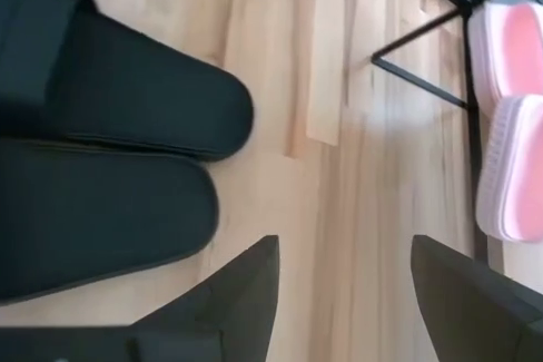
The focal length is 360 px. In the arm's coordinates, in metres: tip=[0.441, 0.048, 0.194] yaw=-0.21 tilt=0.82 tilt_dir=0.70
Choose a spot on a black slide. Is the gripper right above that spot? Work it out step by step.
Black slide: at (82, 215)
Spot straight below the gripper: (183, 265)
Error right in the picture ≈ -0.070 m
Error up in the picture ≈ 0.028 m
Picture right, in the arm's axes = (cos(yaw), sin(yaw)) = (cos(-0.21), sin(-0.21)) = (0.978, -0.208)
Picture up, in the arm's axes = (-sin(yaw), cos(yaw)) = (0.208, 0.978)
Move = error right · picture right + error up · picture up = -0.070 · (0.978, -0.208) + 0.028 · (0.208, 0.978) = (-0.063, 0.042) m
Goal = tip + move = (0.441, 0.048) + (-0.063, 0.042) = (0.378, 0.090) m
Distance to move = √((-0.063)² + 0.042²) = 0.076 m
Lined up (within 0.02 m)? 0.076 ≥ 0.02, so no
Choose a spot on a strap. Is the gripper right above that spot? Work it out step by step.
Strap: at (19, 13)
Spot straight below the gripper: (183, 265)
Error right in the picture ≈ -0.114 m
Error up in the picture ≈ 0.126 m
Picture right, in the arm's axes = (cos(yaw), sin(yaw)) = (cos(-0.21), sin(-0.21)) = (0.978, -0.208)
Picture up, in the arm's axes = (-sin(yaw), cos(yaw)) = (0.208, 0.978)
Move = error right · picture right + error up · picture up = -0.114 · (0.978, -0.208) + 0.126 · (0.208, 0.978) = (-0.085, 0.147) m
Goal = tip + move = (0.441, 0.048) + (-0.085, 0.147) = (0.356, 0.195) m
Distance to move = √((-0.085)² + 0.147²) = 0.170 m
Lined up (within 0.02 m)? 0.170 ≥ 0.02, so no
